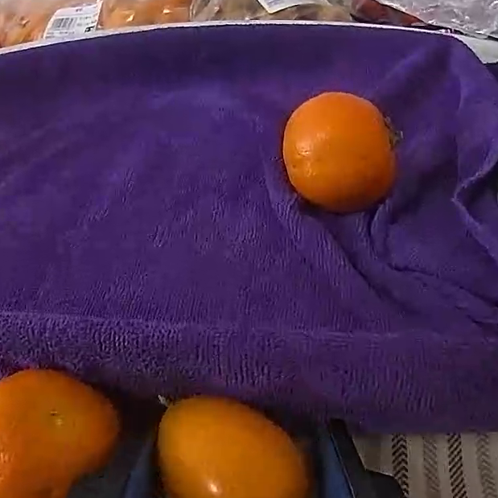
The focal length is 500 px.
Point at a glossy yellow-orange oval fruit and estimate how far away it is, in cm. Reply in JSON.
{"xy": [235, 479], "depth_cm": 9.6}
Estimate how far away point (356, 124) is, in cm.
15.3
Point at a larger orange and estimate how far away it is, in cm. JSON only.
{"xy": [39, 431], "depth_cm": 10.3}
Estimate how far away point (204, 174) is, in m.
0.197
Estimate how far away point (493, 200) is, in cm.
15.5
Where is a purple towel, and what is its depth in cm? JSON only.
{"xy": [119, 232], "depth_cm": 18.1}
